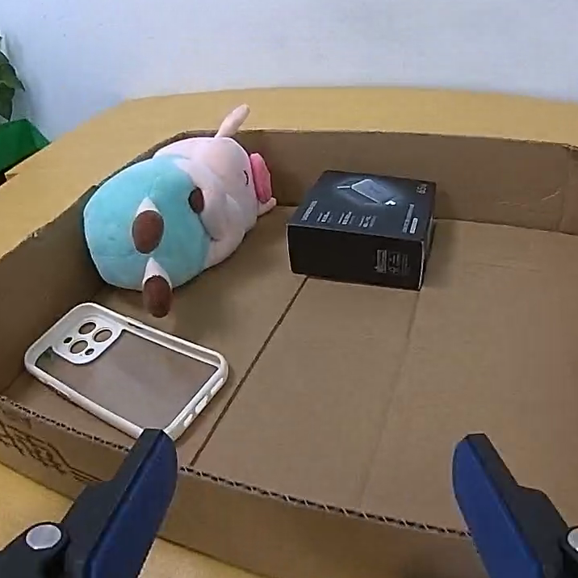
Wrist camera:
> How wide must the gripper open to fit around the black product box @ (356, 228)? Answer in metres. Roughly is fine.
Around 0.11 m
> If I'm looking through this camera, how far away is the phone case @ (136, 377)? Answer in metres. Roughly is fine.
Around 0.31 m
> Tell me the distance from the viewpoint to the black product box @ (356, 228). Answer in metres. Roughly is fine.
Around 0.35 m
